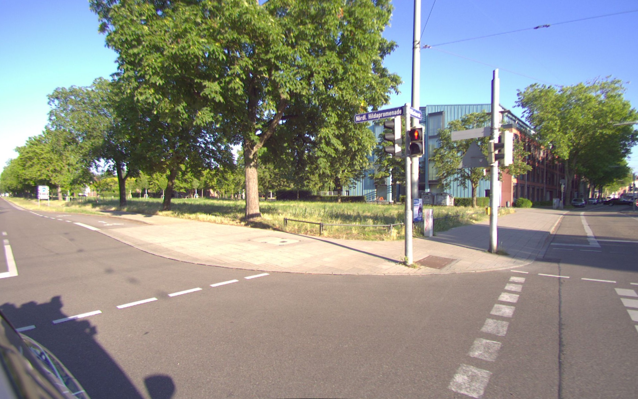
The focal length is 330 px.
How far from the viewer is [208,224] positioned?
14.4m

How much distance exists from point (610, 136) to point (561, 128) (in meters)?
6.97

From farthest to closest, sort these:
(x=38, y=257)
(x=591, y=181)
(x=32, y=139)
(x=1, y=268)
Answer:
(x=591, y=181)
(x=32, y=139)
(x=38, y=257)
(x=1, y=268)

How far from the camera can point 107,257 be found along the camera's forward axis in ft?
25.2

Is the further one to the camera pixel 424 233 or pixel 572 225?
pixel 572 225

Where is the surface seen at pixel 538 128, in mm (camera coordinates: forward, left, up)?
(46889, -31715, 9640)

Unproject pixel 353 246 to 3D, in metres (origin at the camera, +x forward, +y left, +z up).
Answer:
(8.70, -1.03, -1.23)

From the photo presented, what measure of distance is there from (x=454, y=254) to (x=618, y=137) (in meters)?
48.0

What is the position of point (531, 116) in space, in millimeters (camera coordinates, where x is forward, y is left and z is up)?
(44313, -29005, 10626)

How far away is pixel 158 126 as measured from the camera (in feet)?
70.8

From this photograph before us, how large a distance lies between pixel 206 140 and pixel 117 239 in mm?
11501

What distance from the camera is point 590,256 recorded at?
8281 mm

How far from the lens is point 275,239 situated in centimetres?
984

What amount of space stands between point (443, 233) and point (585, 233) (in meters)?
7.12

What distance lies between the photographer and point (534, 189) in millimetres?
54116

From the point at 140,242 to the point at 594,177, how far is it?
277 feet

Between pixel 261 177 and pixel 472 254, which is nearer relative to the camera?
pixel 472 254

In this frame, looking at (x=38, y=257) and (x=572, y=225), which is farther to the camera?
(x=572, y=225)

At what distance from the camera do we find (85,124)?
973 inches

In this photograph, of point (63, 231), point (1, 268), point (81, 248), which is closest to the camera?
point (1, 268)

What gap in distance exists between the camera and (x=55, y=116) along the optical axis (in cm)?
2563

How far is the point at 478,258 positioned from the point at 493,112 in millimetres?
4284

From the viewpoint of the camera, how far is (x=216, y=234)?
1120 centimetres
